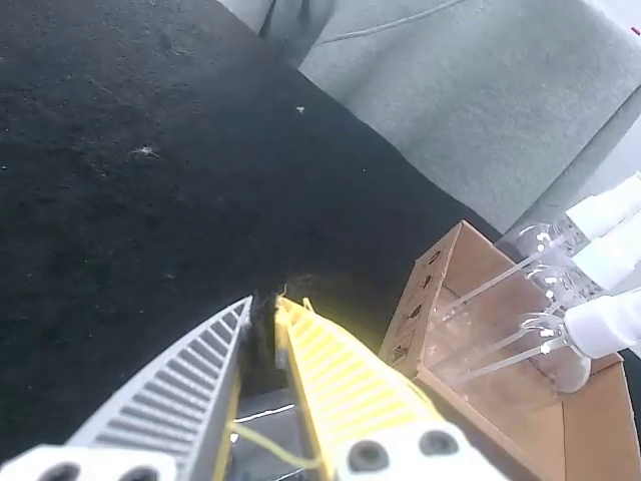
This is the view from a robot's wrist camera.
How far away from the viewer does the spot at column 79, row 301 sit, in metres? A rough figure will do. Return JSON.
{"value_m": 0.20}
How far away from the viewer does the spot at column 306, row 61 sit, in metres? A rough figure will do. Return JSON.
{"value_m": 0.55}
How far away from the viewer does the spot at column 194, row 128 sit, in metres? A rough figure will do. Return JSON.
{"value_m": 0.31}
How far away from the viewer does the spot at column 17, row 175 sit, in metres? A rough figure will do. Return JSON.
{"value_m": 0.22}
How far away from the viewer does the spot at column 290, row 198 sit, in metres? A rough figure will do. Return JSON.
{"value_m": 0.32}
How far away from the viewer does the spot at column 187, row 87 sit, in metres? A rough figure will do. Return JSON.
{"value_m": 0.33}
